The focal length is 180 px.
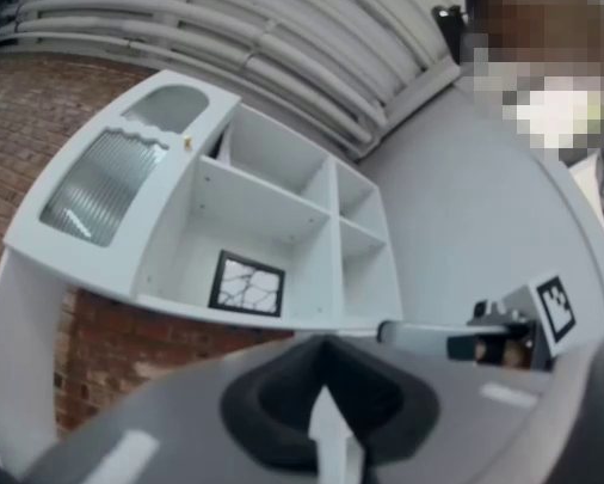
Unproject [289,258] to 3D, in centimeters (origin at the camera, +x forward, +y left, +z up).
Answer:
(68.3, 4.8, -6.4)

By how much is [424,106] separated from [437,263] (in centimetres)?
128.1

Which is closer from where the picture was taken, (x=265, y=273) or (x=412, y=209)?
(x=265, y=273)

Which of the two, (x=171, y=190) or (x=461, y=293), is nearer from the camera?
(x=171, y=190)

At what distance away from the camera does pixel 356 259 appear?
0.78 metres

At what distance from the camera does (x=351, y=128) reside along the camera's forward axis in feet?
3.68

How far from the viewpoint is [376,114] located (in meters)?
1.01

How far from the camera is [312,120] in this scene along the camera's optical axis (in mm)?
1126

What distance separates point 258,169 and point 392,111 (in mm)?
1218

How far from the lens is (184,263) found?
48.5 cm

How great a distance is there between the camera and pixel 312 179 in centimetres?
76.2

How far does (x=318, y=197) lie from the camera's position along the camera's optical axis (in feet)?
2.15

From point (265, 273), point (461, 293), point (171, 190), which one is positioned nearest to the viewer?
point (171, 190)

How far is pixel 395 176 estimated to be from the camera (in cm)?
116.8

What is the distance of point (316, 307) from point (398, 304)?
12.10 inches

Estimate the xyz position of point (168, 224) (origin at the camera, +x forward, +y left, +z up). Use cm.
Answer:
(33.5, 27.7, 3.8)

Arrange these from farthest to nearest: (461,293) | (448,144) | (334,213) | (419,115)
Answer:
(419,115) → (448,144) → (461,293) → (334,213)

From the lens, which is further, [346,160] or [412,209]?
[346,160]

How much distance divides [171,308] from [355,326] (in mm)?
387

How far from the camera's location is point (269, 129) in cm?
60.7

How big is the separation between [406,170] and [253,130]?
3.397ft

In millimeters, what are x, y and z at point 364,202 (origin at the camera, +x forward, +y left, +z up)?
(851, -310, 199)

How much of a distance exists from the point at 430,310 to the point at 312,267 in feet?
2.22
